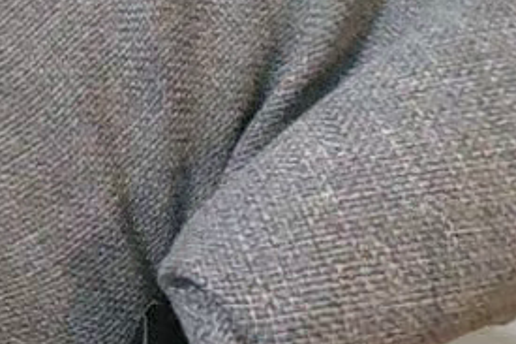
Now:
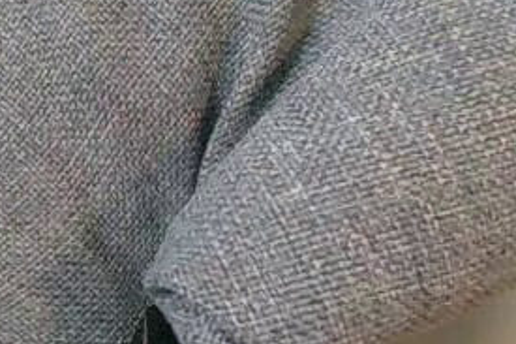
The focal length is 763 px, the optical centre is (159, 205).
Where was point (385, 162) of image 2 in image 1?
moved
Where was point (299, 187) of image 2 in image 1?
moved
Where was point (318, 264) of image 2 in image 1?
moved
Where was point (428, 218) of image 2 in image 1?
moved
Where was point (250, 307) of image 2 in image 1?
moved
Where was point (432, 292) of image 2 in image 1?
on the gripper
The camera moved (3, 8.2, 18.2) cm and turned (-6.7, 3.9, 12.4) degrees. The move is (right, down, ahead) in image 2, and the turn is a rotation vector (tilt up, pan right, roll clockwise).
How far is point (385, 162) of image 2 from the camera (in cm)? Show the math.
Same point in image 1: it moved, so can't triangulate
Depth: about 7.8 cm
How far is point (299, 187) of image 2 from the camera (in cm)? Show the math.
Same point in image 1: it moved, so can't triangulate
Depth: about 7.9 cm
